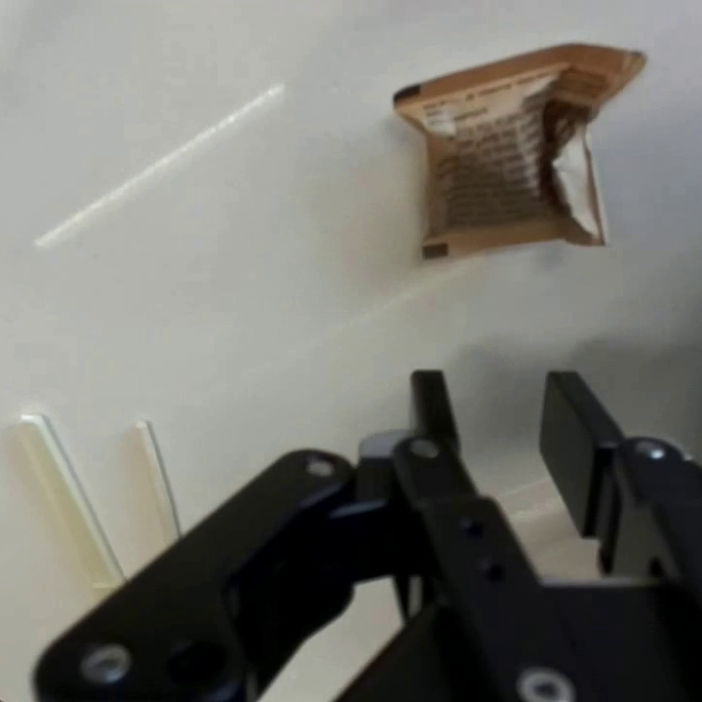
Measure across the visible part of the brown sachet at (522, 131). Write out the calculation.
Physical size ≈ 4.6 cm
Edges: (516, 55), (533, 242)
Size in pixels = √((533 − 516)² + (242 − 55)²) = 188 px
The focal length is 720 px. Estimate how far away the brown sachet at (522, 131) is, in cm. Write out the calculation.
Distance from the camera = focal length × physical size ÷ size in pixels = 720 × 4.6 ÷ 188 = 17.6 cm
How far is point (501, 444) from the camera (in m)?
0.24
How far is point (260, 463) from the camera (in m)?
0.24
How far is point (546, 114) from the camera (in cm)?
17.4
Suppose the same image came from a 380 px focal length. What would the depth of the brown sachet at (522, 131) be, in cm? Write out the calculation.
Distance from the camera = focal length × physical size ÷ size in pixels = 380 × 4.6 ÷ 188 = 9.3 cm
